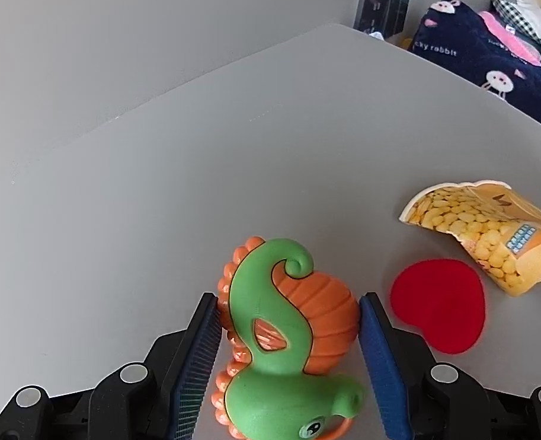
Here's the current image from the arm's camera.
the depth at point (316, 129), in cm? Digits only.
25.2
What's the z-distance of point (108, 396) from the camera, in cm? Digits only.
6.7
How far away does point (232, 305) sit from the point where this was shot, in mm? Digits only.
109
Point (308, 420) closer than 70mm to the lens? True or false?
False
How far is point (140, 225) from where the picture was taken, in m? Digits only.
0.186
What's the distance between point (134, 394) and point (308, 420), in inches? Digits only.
2.2
